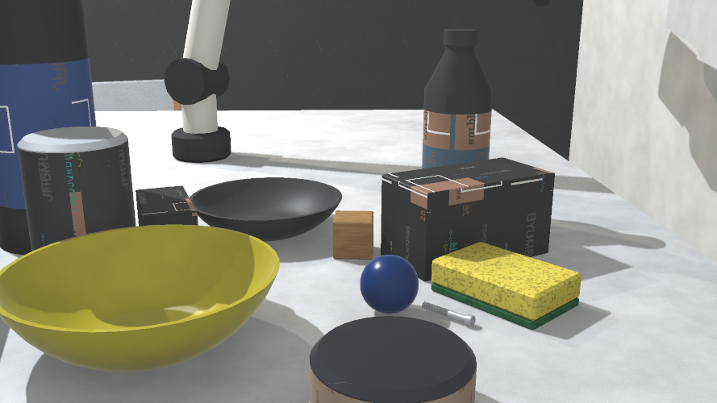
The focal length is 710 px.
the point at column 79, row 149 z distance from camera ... 478 millimeters
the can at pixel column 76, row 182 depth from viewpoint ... 482 millimeters
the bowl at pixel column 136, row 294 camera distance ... 487 millimeters
